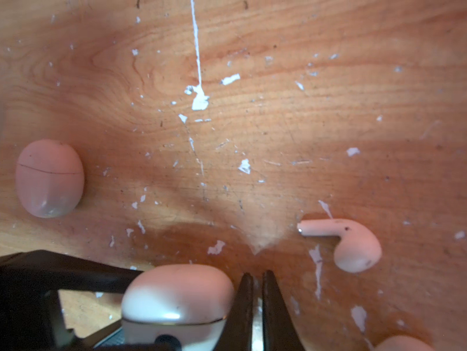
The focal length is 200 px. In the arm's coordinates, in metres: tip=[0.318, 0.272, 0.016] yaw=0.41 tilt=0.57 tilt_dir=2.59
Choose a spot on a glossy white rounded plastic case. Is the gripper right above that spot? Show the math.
Glossy white rounded plastic case: pixel (178, 292)
Where the gripper would land: (262, 279)
Error right in the picture ≈ -0.028 m
Error up in the picture ≈ 0.003 m
Picture right, in the arm's axes = (cos(yaw), sin(yaw)) = (cos(0.41), sin(0.41)) = (0.917, 0.399)
Picture up, in the arm's axes = (-sin(yaw), cos(yaw)) = (-0.399, 0.917)
Move = error right * picture right + error up * picture up = -0.028 * (0.917, 0.399) + 0.003 * (-0.399, 0.917) = (-0.027, -0.008) m
Goal = tip + move = (0.318, 0.272) + (-0.027, -0.008) = (0.291, 0.264) m
Length of the move = sqrt((-0.027)^2 + (-0.008)^2) = 0.028 m
Lined up (within 0.02 m)? 0.028 >= 0.02, so no
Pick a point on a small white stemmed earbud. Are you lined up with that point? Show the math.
Small white stemmed earbud: pixel (348, 243)
Where the gripper would land: (262, 279)
Error right in the picture ≈ 0.038 m
Error up in the picture ≈ 0.025 m
Picture right, in the arm's axes = (cos(yaw), sin(yaw)) = (cos(0.41), sin(0.41)) = (0.917, 0.399)
Picture up, in the arm's axes = (-sin(yaw), cos(yaw)) = (-0.399, 0.917)
Move = error right * picture right + error up * picture up = 0.038 * (0.917, 0.399) + 0.025 * (-0.399, 0.917) = (0.025, 0.038) m
Goal = tip + move = (0.318, 0.272) + (0.025, 0.038) = (0.343, 0.310) m
Length of the move = sqrt(0.025^2 + 0.038^2) = 0.045 m
Lined up (within 0.02 m)? 0.045 >= 0.02, so no
